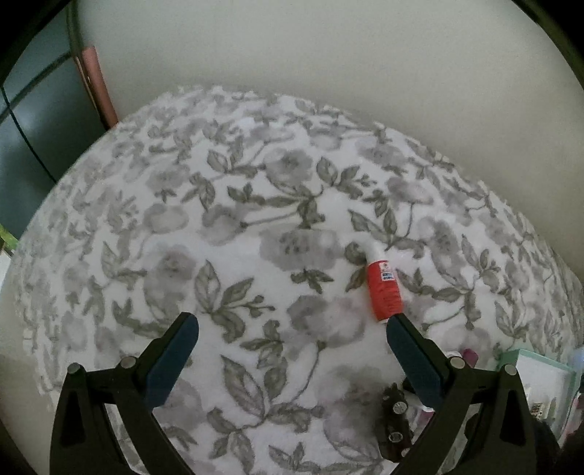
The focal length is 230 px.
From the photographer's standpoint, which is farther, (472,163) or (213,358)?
(472,163)

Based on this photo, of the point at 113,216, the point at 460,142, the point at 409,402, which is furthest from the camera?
the point at 460,142

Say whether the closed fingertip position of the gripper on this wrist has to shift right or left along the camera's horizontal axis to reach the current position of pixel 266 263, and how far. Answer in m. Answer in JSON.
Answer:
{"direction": "left", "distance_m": 0.022}

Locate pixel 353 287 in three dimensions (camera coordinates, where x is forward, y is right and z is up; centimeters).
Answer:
(19.6, 5.7, -3.3)

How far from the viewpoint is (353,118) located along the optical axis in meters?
0.333

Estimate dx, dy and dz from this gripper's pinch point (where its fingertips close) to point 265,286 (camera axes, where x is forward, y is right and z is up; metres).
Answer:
(0.067, -0.022, 0.004)

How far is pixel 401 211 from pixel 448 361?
0.206m

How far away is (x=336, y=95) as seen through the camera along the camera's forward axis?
35.0 centimetres

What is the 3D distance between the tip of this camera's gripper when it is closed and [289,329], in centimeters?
5.8

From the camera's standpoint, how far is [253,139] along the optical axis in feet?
0.986

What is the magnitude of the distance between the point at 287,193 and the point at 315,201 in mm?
33

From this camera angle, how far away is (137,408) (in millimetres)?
42

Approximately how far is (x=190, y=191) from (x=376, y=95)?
13.86 inches

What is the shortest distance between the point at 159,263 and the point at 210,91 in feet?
1.451

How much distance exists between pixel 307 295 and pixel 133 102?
3.700 feet

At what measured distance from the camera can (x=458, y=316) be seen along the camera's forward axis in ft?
0.581

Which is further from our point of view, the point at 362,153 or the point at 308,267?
the point at 362,153

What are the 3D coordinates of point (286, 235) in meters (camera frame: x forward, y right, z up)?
(0.214, -0.004, 0.015)

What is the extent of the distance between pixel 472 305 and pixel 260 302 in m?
0.226

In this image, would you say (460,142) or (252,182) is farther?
(460,142)

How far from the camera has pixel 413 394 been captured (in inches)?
5.76

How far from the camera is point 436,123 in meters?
0.286

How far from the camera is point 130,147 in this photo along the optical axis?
319 millimetres

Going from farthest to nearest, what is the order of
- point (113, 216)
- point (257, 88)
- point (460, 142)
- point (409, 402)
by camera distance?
point (257, 88)
point (460, 142)
point (113, 216)
point (409, 402)

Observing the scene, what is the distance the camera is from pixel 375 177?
26.2 centimetres

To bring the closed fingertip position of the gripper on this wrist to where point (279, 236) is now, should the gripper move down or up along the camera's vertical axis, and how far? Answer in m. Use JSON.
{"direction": "up", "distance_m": 0.049}

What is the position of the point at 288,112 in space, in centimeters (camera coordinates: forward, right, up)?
(33.9, -0.3, 24.1)
